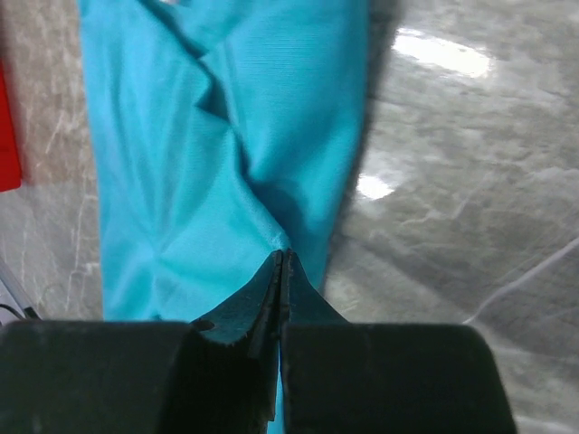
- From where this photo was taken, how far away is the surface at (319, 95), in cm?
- 13.2 centimeters
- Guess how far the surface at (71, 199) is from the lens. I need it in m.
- 0.367 meters
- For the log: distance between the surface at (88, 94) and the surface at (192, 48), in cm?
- 11.8 centimeters
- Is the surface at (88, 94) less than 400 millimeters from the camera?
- yes
